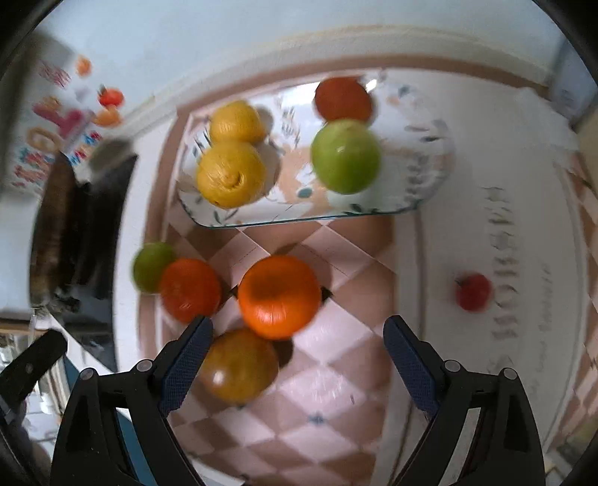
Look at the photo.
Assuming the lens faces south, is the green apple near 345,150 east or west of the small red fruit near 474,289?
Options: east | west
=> east
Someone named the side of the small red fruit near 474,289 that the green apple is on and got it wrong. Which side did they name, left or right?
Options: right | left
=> right
